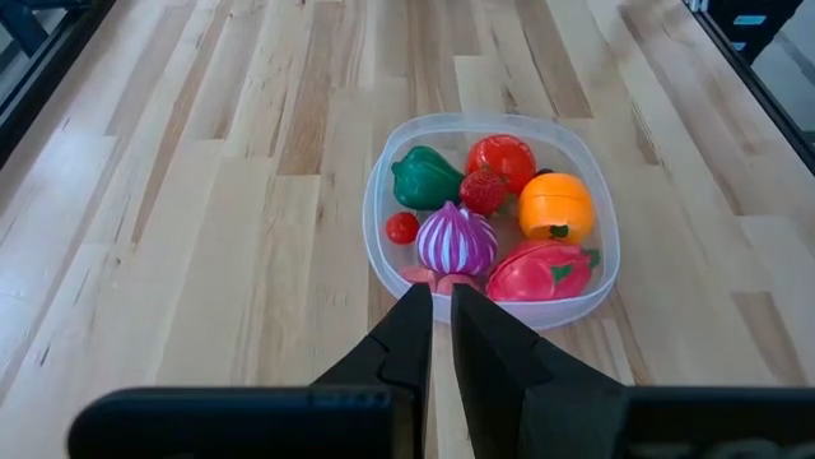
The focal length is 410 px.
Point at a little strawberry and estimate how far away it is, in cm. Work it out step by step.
Position in the image: (481, 190)
Opposite edges: (467, 175), (498, 207)
Apparent span = sqrt((498 - 467)**2 + (207 - 175)**2) = 45 px
Physical span ~ 3.4 cm
Distance = focal length * physical span / apparent span = 410 * 3.4 / 45 = 31.0 cm
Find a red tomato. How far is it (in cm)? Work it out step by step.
Position in the image: (499, 152)
Opposite edges: (474, 146), (533, 174)
Apparent span = sqrt((533 - 474)**2 + (174 - 146)**2) = 65 px
Physical span ~ 5.2 cm
Distance = focal length * physical span / apparent span = 410 * 5.2 / 65 = 32.8 cm
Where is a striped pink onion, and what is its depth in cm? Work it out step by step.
Position in the image: (456, 242)
Opposite edges: (422, 225), (493, 260)
Apparent span = sqrt((493 - 422)**2 + (260 - 225)**2) = 79 px
Physical span ~ 5.6 cm
Distance = focal length * physical span / apparent span = 410 * 5.6 / 79 = 29.1 cm
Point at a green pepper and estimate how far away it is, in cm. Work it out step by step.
Position in the image: (428, 179)
Opposite edges: (395, 178), (462, 178)
Apparent span = 462 - 395 = 67 px
Physical span ~ 5.2 cm
Distance = focal length * physical span / apparent span = 410 * 5.2 / 67 = 31.8 cm
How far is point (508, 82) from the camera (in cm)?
44.4
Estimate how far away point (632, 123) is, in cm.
41.6
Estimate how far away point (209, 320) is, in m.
0.290
